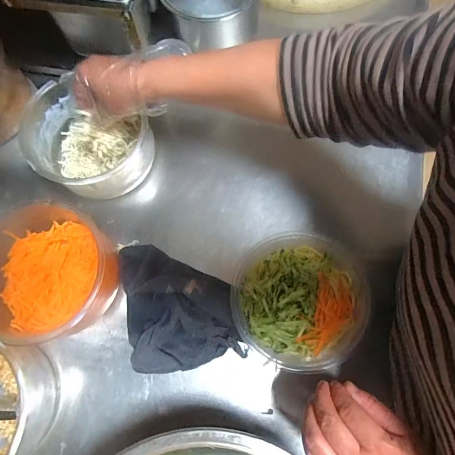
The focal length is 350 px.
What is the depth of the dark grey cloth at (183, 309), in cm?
47.4
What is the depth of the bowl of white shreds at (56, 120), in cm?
51.8
